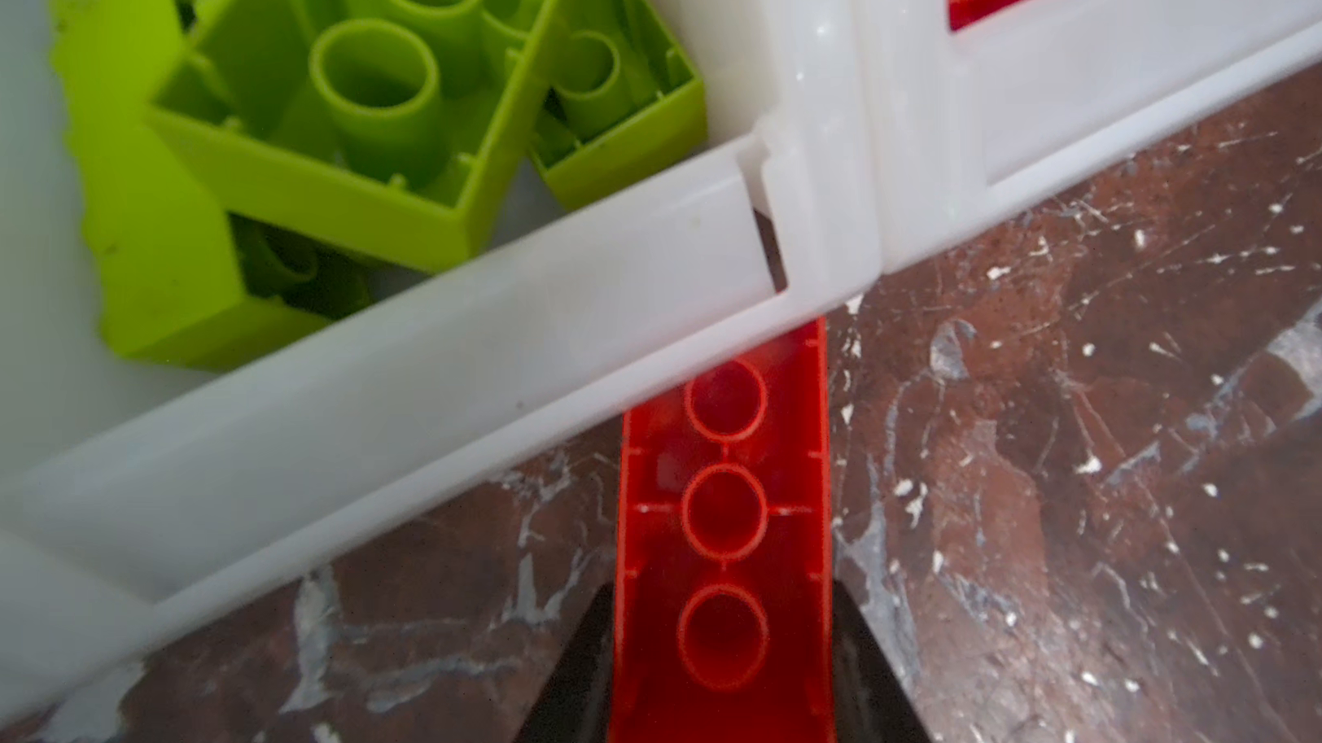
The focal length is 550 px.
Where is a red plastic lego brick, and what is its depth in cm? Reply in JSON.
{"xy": [723, 704], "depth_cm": 7.8}
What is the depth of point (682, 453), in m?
0.09
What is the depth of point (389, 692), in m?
0.10
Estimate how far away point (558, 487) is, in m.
0.10
